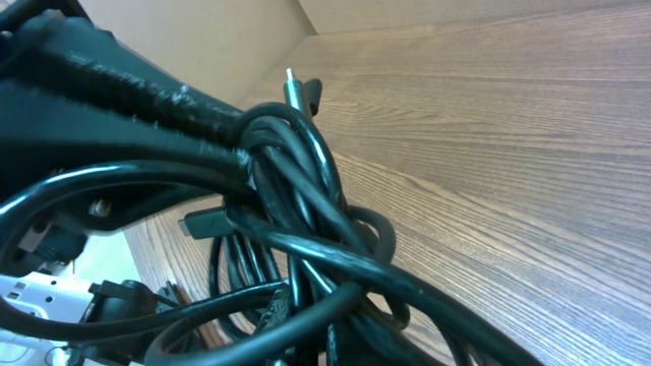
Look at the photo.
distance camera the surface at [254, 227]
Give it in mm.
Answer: 93
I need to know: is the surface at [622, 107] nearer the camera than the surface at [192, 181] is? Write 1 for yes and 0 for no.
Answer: 0
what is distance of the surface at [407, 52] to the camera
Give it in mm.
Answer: 689
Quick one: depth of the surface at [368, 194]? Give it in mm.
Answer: 493
